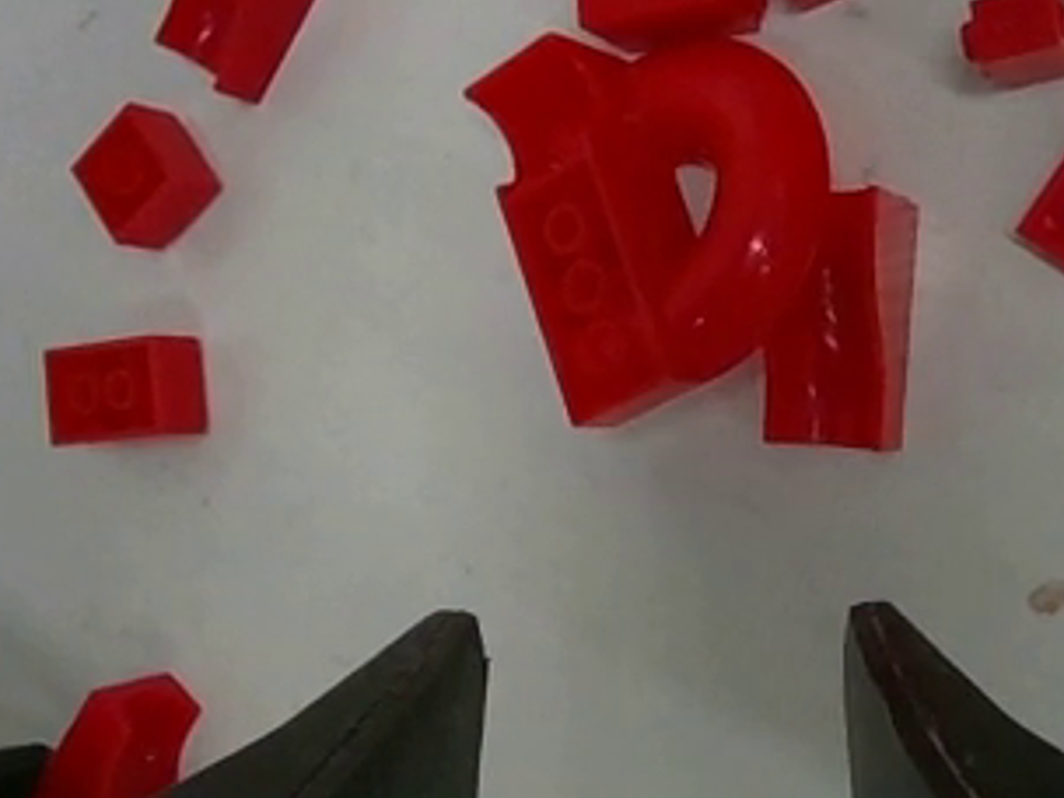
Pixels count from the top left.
1. To tow the red two-stud brick near (131, 386) toward the nearer side edge of the picture, do you pull it left?
[A] yes [B] no
A
2. Is a right pan the correct fix for the red two-stud brick near (131, 386) being off-centre?
[A] no [B] yes
A
